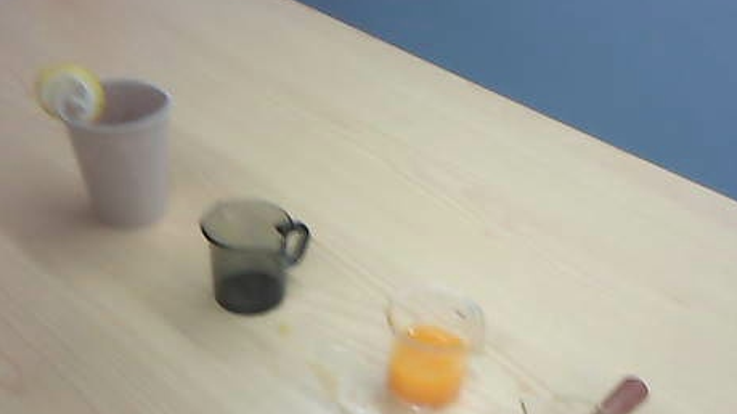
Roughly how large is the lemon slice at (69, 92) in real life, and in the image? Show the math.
Physical span ≈ 3.9 cm
Opposite edges: (69, 64), (69, 119)
Apparent span = 119 - 64 = 55 px
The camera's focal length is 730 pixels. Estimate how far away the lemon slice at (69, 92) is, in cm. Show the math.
Distance = focal length · physical span / apparent span = 730 · 3.9 / 55 = 51.8 cm
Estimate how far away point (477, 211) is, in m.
0.647
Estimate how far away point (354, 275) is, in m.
0.559
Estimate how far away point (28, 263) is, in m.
0.519
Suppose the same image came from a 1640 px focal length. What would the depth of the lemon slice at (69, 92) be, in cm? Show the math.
Distance = focal length · physical span / apparent span = 1640 · 3.9 / 55 = 116.3 cm
